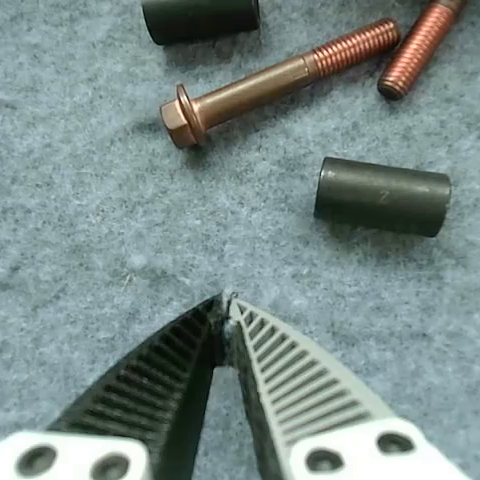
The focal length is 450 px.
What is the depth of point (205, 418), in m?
0.139
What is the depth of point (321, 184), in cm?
12.4
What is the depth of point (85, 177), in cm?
15.1
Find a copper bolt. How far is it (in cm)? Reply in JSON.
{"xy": [187, 117], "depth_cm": 13.3}
